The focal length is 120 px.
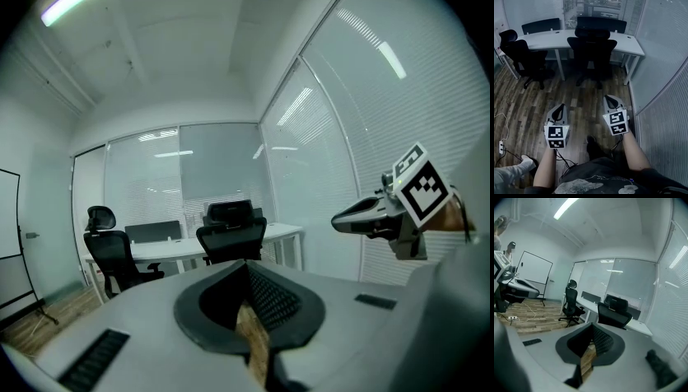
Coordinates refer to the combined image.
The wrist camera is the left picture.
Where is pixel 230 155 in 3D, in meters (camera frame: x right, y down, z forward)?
(-0.216, -0.600, 1.768)

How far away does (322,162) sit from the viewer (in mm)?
937

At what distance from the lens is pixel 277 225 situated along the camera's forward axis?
60.70 inches

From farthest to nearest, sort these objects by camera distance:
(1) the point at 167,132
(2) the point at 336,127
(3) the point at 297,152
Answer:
(1) the point at 167,132
(3) the point at 297,152
(2) the point at 336,127

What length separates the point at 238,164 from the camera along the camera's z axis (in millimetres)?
1781

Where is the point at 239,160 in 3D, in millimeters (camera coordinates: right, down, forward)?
(-84, -529, 1791)

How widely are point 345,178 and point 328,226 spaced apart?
0.436m

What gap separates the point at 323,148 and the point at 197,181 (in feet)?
4.884

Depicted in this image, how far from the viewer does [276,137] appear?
5.049 feet

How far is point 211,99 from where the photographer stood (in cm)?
180.6

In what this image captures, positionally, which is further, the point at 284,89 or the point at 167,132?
the point at 167,132

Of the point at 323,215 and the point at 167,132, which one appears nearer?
the point at 323,215

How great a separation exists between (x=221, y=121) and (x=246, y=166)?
0.844m

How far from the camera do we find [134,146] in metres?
1.432

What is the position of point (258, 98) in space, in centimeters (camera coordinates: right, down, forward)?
(22.2, -163.8, 177.7)

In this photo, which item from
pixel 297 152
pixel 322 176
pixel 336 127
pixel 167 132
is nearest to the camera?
pixel 336 127

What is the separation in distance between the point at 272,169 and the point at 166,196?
5.002ft

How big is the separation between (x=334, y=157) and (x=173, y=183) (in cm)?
180.8

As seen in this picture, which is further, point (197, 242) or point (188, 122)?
point (188, 122)

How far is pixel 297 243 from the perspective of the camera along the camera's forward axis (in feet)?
3.997

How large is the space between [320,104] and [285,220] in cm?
134.1

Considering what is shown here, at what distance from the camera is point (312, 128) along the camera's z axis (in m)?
0.961

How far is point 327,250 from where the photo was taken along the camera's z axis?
0.957 m
